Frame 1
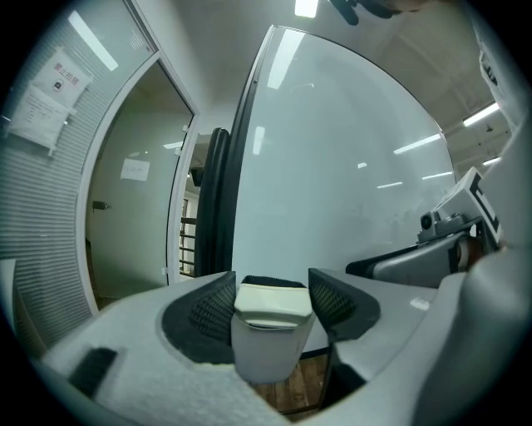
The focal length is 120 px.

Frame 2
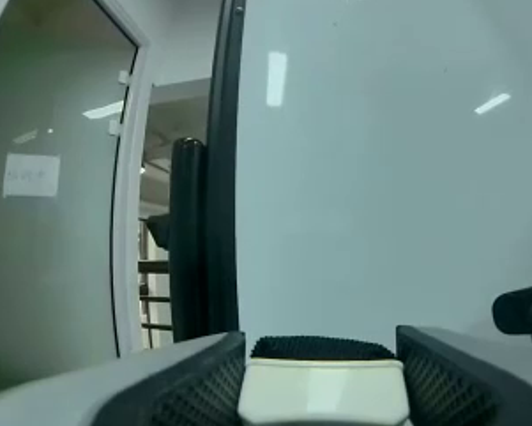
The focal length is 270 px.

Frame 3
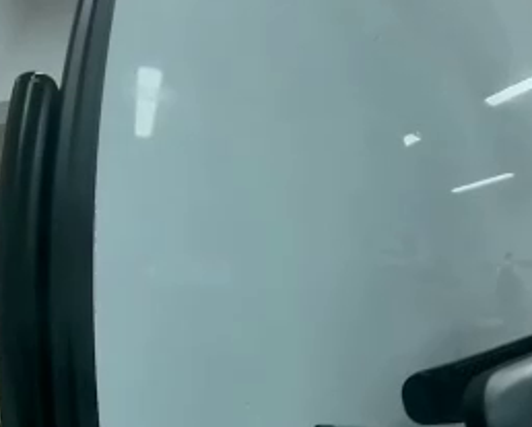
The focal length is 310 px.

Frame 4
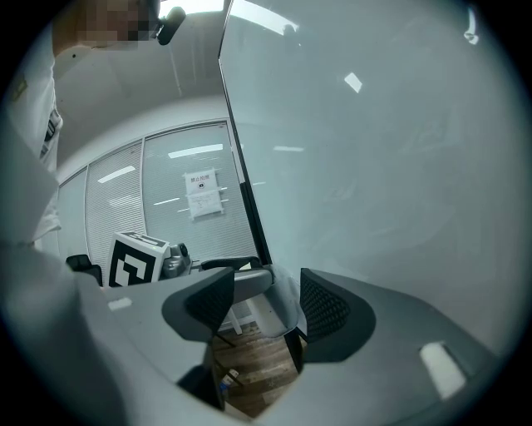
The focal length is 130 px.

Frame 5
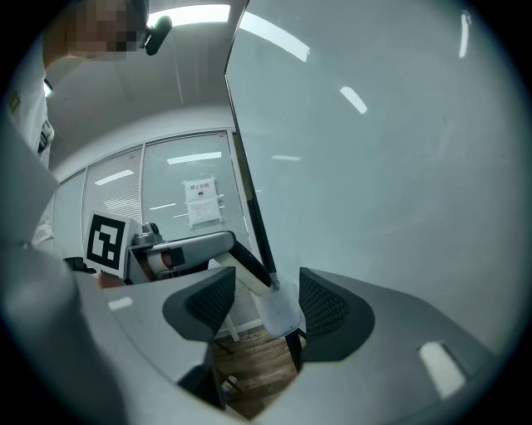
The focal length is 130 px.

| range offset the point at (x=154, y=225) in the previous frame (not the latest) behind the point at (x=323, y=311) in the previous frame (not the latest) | 945 mm |
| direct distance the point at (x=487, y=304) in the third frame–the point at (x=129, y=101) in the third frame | 236 mm |
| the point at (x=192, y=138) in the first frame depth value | 1300 mm |
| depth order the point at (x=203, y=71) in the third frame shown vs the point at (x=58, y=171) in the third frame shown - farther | the point at (x=203, y=71) in the third frame shown |
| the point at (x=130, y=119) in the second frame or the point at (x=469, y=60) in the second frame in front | the point at (x=469, y=60) in the second frame |
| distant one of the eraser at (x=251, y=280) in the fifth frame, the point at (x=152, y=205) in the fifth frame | the point at (x=152, y=205) in the fifth frame |
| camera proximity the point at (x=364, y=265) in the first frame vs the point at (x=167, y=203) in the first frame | the point at (x=364, y=265) in the first frame |
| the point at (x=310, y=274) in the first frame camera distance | 84 mm |
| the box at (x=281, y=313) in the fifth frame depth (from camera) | 166 mm |
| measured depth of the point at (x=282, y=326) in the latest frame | 164 mm |
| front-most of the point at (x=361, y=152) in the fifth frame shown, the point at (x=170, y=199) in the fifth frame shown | the point at (x=361, y=152) in the fifth frame shown |
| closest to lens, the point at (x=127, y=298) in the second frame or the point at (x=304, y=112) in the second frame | the point at (x=304, y=112) in the second frame |
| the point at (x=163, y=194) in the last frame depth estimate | 1071 mm |
